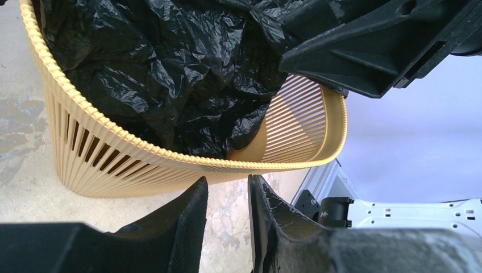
**Question:** Give the straight-line distance between the trash bag at (167, 62) and the tool tip. [cm]
**Answer:** About 9.0 centimetres

